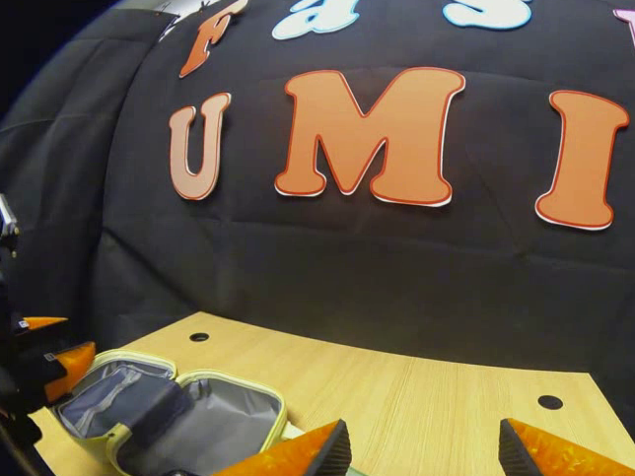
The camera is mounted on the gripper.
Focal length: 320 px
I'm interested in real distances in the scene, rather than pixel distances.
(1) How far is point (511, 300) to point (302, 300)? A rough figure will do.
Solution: About 0.45 m apart.
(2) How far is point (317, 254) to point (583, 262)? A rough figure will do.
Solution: About 0.52 m apart.
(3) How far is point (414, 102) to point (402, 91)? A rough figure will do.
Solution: About 0.03 m apart.
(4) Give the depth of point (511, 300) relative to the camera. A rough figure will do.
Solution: About 0.51 m.
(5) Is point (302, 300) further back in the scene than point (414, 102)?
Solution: yep
